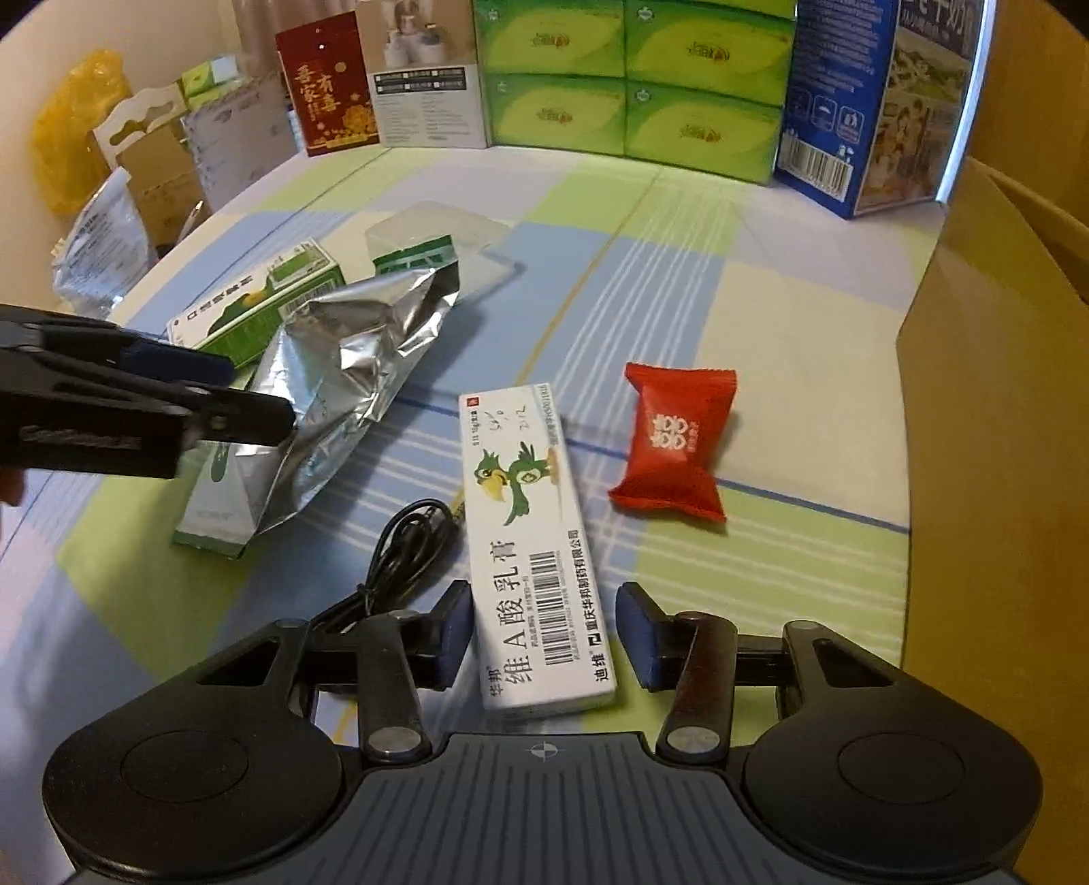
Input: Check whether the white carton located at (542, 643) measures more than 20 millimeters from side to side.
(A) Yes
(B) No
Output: A
